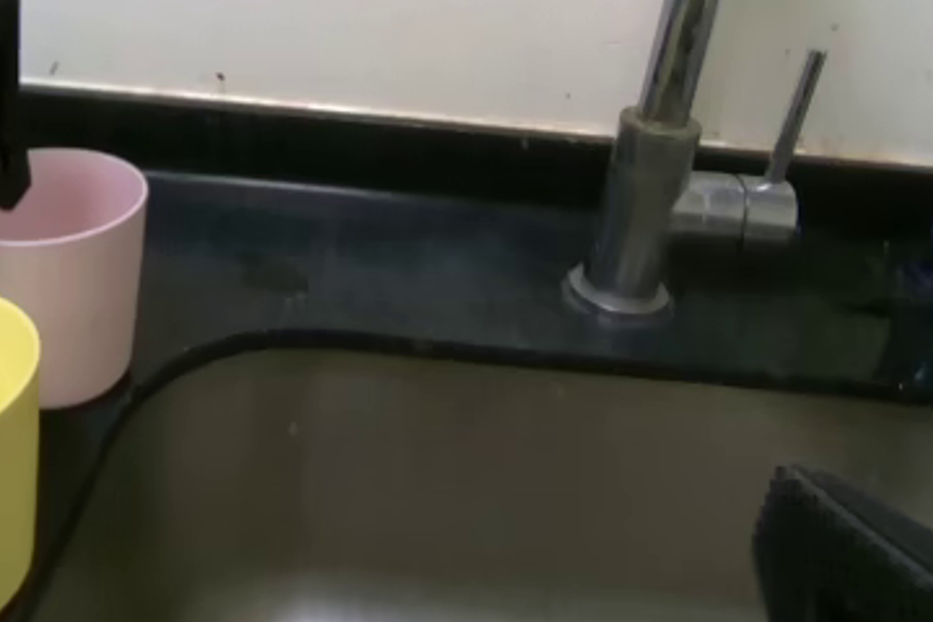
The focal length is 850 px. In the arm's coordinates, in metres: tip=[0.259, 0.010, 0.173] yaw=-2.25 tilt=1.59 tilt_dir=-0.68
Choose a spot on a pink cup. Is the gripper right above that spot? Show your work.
Pink cup: at (58, 268)
Where the gripper would land: below the picture
Gap right in the picture ≈ -0.099 m
Gap up in the picture ≈ 0.176 m
Picture right, in the arm's axes = (cos(yaw), sin(yaw)) = (cos(-2.25), sin(-2.25)) = (-0.628, -0.778)
Picture up, in the arm's axes = (-sin(yaw), cos(yaw)) = (0.778, -0.628)
Move = gap right × picture right + gap up × picture up = -0.099 × (-0.628, -0.778) + 0.176 × (0.778, -0.628) = (0.199, -0.034) m
Goal = tip + move = (0.259, 0.010) + (0.199, -0.034) = (0.458, -0.024) m
Distance to move = √(0.199² + (-0.034)²) = 0.202 m
Lined up (within 0.02 m)? 0.202 ≥ 0.02, so no
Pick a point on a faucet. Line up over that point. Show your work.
Faucet: at (688, 29)
Where the gripper would land: below the picture
Gap right in the picture ≈ 0.145 m
Gap up in the picture ≈ 0.289 m
Picture right, in the arm's axes = (cos(yaw), sin(yaw)) = (cos(-2.25), sin(-2.25)) = (-0.628, -0.778)
Picture up, in the arm's axes = (-sin(yaw), cos(yaw)) = (0.778, -0.628)
Move = gap right × picture right + gap up × picture up = 0.145 × (-0.628, -0.778) + 0.289 × (0.778, -0.628) = (0.134, -0.294) m
Goal = tip + move = (0.259, 0.010) + (0.134, -0.294) = (0.393, -0.284) m
Distance to move = √(0.134² + (-0.294)²) = 0.323 m
Already lined up (within 0.02 m)? 0.323 ≥ 0.02, so no
